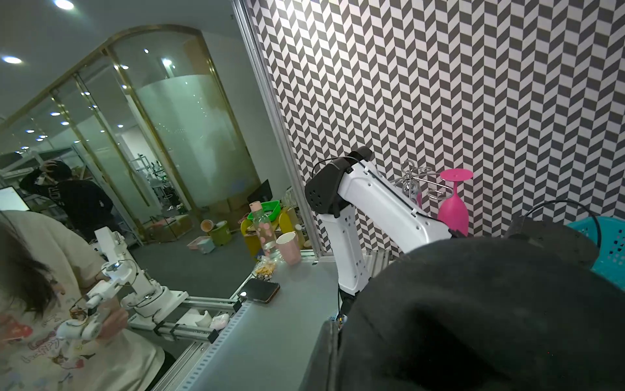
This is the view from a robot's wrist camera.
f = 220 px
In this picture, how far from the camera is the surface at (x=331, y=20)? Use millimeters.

557 millimeters

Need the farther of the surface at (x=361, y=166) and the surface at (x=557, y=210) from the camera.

The surface at (x=557, y=210)

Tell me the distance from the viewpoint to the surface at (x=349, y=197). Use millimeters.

359 millimeters

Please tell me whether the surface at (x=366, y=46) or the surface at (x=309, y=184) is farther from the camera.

The surface at (x=366, y=46)

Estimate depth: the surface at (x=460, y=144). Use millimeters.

588 millimeters

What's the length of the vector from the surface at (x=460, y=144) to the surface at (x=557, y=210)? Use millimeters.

305 millimeters

